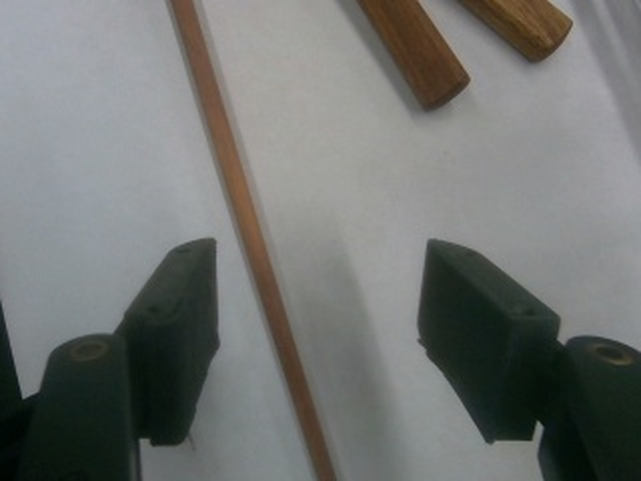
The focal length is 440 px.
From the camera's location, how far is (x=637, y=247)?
0.155 m

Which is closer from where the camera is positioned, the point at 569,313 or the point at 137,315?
the point at 137,315

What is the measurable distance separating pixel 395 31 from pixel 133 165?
0.320ft

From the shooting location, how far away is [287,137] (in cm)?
14.8

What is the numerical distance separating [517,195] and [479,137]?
24 millimetres

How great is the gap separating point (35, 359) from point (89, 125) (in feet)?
0.258

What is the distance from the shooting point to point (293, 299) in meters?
0.141

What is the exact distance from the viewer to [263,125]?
0.147 m

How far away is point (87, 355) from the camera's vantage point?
64 millimetres

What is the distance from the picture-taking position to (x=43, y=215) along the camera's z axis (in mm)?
135

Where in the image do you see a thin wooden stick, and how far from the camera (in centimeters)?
(251,241), 14.1 centimeters

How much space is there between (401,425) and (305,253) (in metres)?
0.062

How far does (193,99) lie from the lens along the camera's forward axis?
0.477ft

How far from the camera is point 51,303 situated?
0.431ft

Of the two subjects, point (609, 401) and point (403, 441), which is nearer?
point (609, 401)

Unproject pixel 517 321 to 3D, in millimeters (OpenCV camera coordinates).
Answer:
(30, 13, 70)

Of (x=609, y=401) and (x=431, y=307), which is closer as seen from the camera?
(x=609, y=401)

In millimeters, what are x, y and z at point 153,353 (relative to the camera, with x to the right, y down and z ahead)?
(-28, 19, 69)
